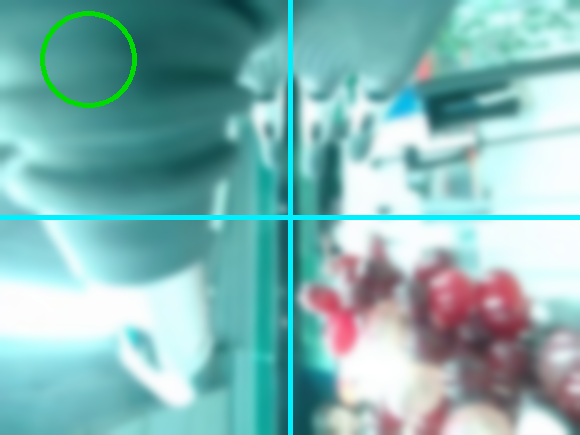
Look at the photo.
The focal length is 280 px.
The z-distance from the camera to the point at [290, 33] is 7.3 centimeters.
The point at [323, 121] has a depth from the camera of 15.7 centimeters.
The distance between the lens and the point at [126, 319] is 11.8 centimeters.
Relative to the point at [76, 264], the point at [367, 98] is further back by 3.1 centimeters.
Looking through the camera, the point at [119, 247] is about 9.2 centimeters away.
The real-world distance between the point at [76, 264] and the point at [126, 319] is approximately 3.2 centimeters.
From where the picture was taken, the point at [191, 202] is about 8.4 centimeters away.
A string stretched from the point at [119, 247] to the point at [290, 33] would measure 7.9 centimeters.
